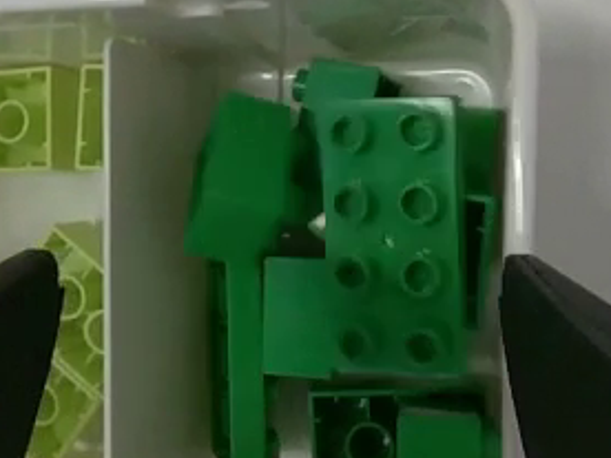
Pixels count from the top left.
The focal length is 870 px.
Q: Which one is farther, camera-wise: the spot at pixel x=508, y=288 or the spot at pixel x=432, y=330?
(a) the spot at pixel x=432, y=330
(b) the spot at pixel x=508, y=288
A: (a) the spot at pixel x=432, y=330
Q: How far from the camera would you say the spot at pixel x=428, y=319 is?
(a) 332mm
(b) 122mm
(c) 74mm
(d) 202mm
A: (d) 202mm
Q: How far away from the viewer does the spot at pixel x=430, y=383 sit?
(a) 228mm
(b) 121mm
A: (a) 228mm
